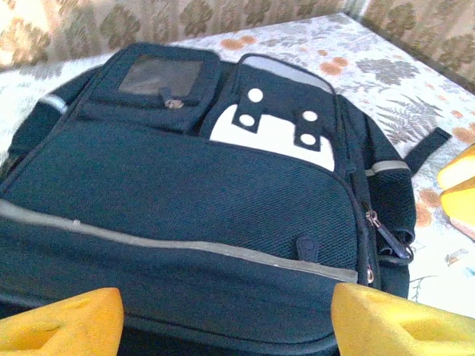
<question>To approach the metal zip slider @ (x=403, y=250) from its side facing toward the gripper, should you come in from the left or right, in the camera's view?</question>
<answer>Left.</answer>
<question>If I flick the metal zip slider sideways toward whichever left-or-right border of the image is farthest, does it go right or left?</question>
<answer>Left.</answer>
